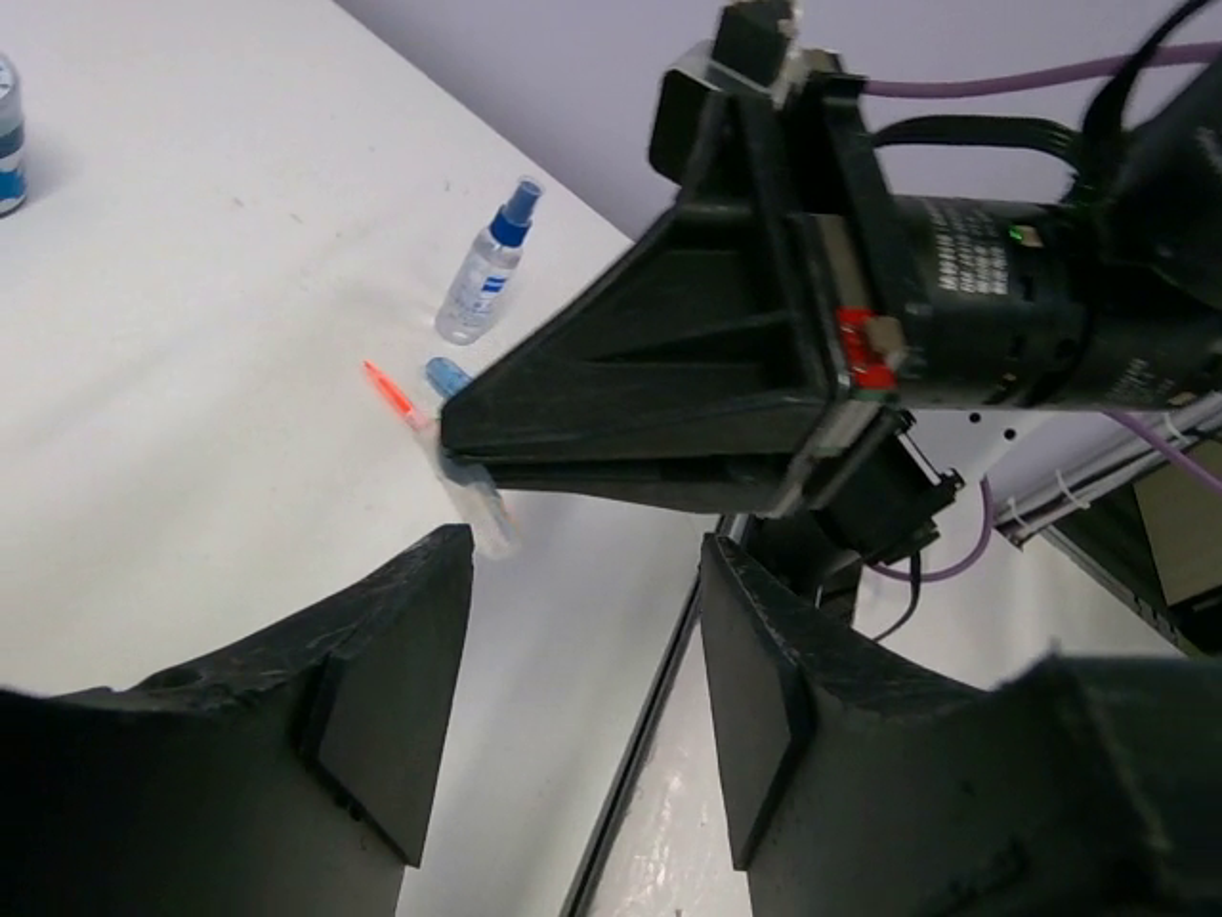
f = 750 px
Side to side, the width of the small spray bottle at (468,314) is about 30 millimetres.
